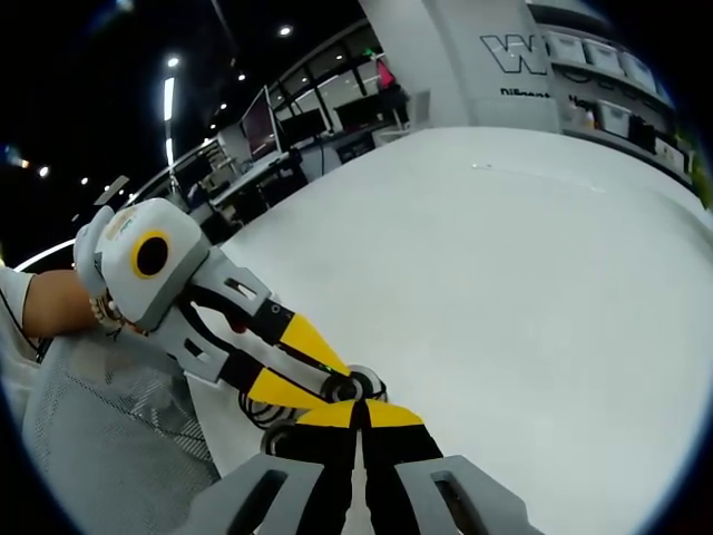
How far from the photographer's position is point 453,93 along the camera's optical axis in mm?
1322

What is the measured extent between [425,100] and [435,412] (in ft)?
7.06

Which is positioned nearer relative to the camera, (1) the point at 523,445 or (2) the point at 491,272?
(1) the point at 523,445

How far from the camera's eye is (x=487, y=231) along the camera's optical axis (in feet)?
0.76

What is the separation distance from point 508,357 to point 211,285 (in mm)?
206

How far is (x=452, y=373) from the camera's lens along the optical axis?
0.14m

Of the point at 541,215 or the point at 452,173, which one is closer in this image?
the point at 541,215

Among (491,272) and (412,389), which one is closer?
(412,389)

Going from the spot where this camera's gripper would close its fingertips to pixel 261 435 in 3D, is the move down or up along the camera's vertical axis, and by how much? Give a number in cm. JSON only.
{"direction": "down", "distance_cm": 5.4}

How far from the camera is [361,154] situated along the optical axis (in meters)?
1.95

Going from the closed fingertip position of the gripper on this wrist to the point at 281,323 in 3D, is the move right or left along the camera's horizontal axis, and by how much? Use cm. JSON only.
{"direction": "left", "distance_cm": 5.4}

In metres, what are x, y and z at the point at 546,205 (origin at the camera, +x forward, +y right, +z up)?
(0.231, 0.251, 0.104)

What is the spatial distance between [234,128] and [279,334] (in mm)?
6002

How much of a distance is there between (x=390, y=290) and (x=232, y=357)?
0.14 metres

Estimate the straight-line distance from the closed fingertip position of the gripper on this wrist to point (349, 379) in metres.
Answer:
0.02

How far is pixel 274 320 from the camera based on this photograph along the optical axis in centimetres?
14.1

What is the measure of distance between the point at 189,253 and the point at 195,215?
3857 mm

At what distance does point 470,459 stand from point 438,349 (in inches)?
3.20

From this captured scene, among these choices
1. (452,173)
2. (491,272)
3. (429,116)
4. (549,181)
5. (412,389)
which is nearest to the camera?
(412,389)

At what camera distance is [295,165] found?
2.332 ft

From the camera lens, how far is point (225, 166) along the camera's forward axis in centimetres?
330.8

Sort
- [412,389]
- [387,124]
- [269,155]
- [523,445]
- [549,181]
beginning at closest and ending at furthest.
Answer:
[523,445] < [412,389] < [549,181] < [269,155] < [387,124]

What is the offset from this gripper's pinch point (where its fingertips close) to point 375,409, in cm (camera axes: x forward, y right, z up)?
(-3.5, 0.3, 0.8)

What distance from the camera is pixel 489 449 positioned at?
94 mm

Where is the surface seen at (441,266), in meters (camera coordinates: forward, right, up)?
(0.215, 0.078, 0.015)

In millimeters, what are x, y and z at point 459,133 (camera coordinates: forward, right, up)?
(674, 362, 544)

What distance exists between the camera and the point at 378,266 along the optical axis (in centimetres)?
24.6
